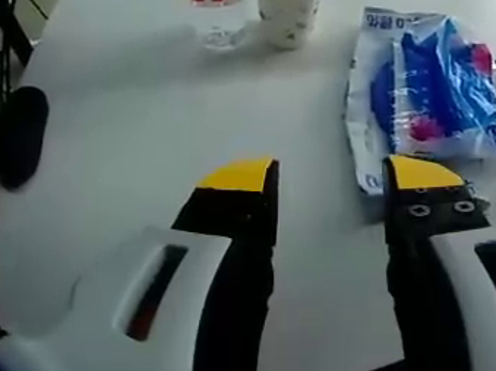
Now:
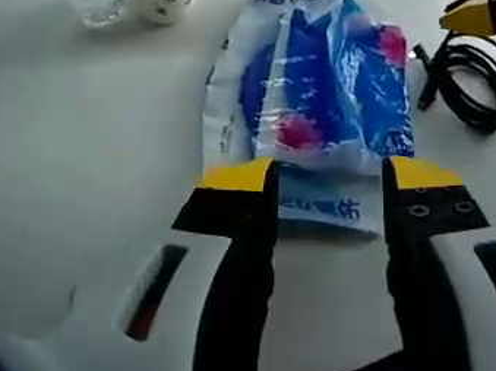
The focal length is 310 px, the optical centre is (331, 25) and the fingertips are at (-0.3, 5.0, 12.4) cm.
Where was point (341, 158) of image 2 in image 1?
[458, 146]
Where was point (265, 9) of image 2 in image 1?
[378, 34]
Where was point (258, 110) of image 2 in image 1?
[391, 114]
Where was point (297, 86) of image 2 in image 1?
[419, 94]
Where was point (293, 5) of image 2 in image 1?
[401, 29]
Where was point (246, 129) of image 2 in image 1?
[381, 130]
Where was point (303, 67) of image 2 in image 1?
[420, 79]
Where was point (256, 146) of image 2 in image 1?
[395, 142]
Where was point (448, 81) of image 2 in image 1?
out of view
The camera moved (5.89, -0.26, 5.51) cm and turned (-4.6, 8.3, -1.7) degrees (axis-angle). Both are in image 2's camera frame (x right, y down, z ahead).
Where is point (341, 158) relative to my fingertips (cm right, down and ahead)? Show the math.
Match in image 1: (458, 146)
Lens distortion: too large to triangulate
Estimated depth ≈ 16.5 cm
Right of the camera ≈ 0.6 cm
Down from the camera ≈ 7.6 cm
Offset = (right, down, depth) - fingertips = (0.6, 7.6, 16.5) - (-0.3, 5.0, 12.4) = (0.9, 2.6, 4.1) cm
Between the fingers? no
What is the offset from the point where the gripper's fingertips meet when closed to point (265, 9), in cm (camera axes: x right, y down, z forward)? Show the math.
Match in image 1: (378, 34)
Lens distortion: small
Without the rotation = (378, 34) rotated by (4.6, -8.3, 1.7) degrees = (333, 10)
Shift in x = 333 - 265 = 68 px
Pixels from centre = 333 - 331 = 2 px
Depth = (focal length × move right - pixels from centre × move ahead) / shift = (310 × 5.89 - 2 × 5.51) / 68 = (1825.9 - 11.02) / 68 = 1814.88 / 68 = 26.7 cm
Right of the camera = (x - centre x) × depth / focal length = (265 - 331) × 26.7 / 310 = -5.7 cm
Down from the camera = (y - centre y) × depth / focal length = (9 - 25) × 26.7 / 310 = -1.4 cm
Offset = (right, down, depth) - fingertips = (-5.7, -1.4, 26.7) - (-0.3, 5.0, 12.4) = (-5.4, -6.4, 14.3) cm
Between the fingers? no
